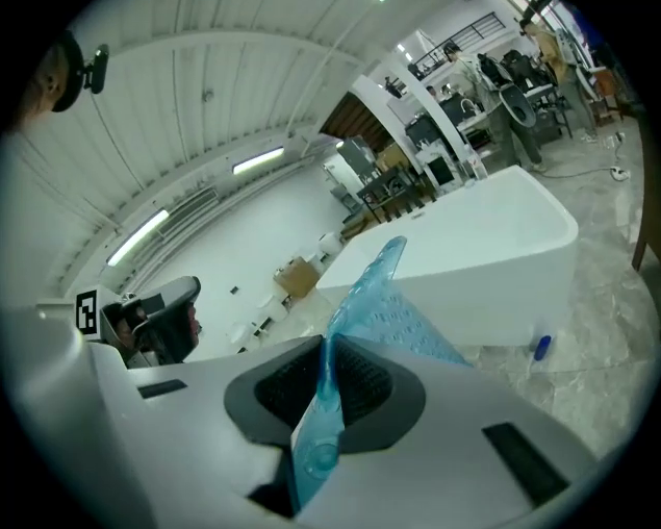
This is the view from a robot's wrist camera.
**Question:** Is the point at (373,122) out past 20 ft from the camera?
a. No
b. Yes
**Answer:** a.

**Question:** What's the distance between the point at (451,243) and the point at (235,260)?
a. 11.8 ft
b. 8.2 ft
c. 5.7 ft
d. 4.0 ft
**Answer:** a.

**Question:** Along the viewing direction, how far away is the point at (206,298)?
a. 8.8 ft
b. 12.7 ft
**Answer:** a.

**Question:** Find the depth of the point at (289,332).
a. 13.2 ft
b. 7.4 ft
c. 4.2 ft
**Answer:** b.

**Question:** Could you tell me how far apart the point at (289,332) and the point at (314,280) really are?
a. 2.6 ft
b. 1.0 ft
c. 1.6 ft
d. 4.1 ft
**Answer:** d.

